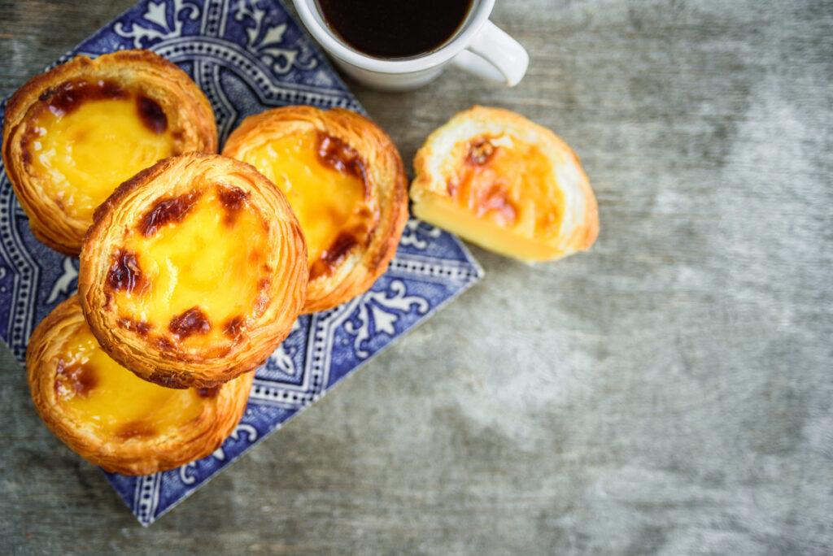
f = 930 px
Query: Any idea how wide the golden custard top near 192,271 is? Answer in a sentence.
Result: Width-wise, the golden custard top near 192,271 comes in at 4.9cm.
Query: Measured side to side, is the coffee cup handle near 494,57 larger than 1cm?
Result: Yes.
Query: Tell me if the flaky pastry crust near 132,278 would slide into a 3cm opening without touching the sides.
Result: No.
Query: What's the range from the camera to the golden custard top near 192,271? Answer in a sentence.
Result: The golden custard top near 192,271 sits 29.6cm from the camera.
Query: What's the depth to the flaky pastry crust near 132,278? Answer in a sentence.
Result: The distance from the camera to the flaky pastry crust near 132,278 is 29.1cm.
